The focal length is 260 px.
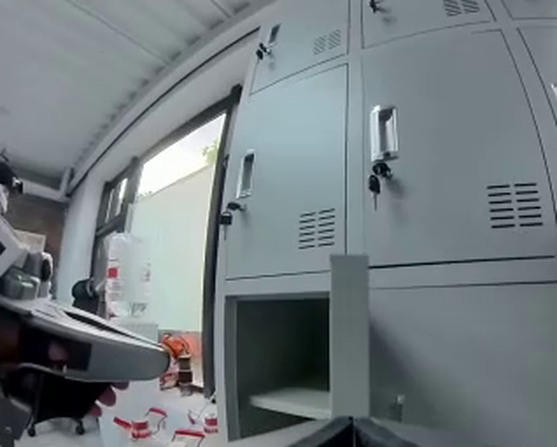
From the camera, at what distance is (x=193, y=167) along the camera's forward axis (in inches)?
88.51

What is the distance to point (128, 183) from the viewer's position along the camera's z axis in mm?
2997

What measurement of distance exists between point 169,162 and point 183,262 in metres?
1.09

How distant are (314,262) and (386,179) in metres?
0.16

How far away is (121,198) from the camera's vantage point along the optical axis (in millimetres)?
3123

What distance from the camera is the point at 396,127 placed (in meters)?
0.38

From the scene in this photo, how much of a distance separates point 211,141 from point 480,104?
2.11 meters

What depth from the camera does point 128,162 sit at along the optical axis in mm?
3117

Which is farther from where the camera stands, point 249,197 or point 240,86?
point 240,86

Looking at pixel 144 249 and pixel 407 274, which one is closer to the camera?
pixel 407 274

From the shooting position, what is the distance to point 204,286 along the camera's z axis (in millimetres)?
1598

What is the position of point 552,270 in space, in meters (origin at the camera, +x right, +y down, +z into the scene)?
(0.304, 0.038, 0.193)

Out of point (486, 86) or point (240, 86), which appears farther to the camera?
point (240, 86)

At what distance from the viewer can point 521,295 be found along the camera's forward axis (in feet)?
0.69

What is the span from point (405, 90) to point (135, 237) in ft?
5.03

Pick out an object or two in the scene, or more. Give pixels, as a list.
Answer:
- door [349,335]

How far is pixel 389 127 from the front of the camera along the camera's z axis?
390mm

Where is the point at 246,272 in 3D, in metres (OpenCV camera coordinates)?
(-0.060, 0.087, 0.489)
